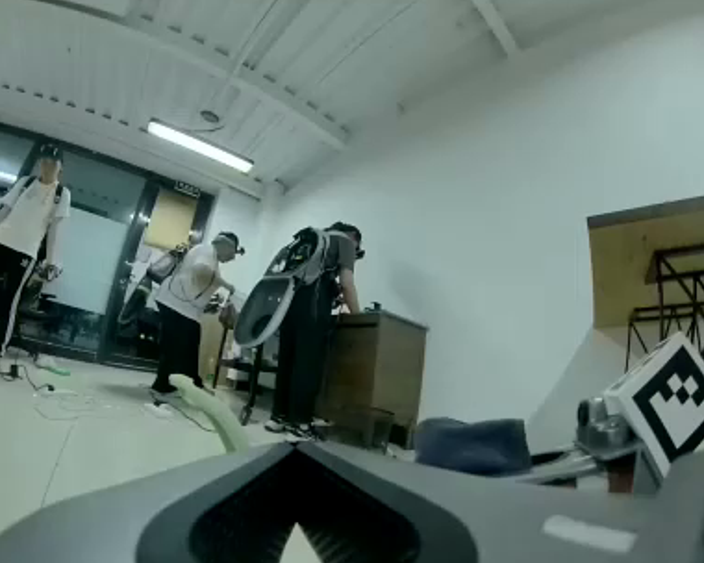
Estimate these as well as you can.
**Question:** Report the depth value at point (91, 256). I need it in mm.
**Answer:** The camera is separated from point (91, 256) by 2339 mm.

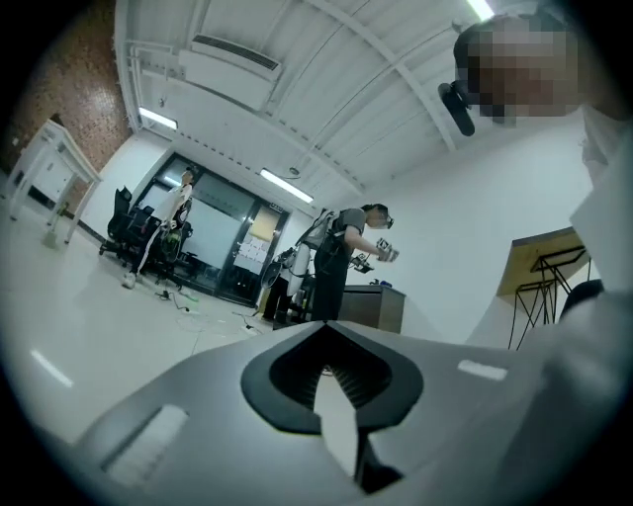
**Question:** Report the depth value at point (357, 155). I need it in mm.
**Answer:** The camera is separated from point (357, 155) by 2318 mm.

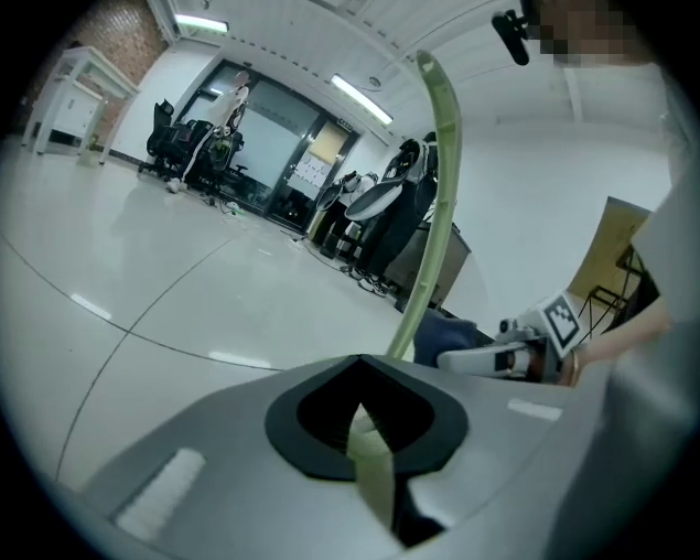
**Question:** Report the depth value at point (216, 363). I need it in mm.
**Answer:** The camera is separated from point (216, 363) by 167 mm.

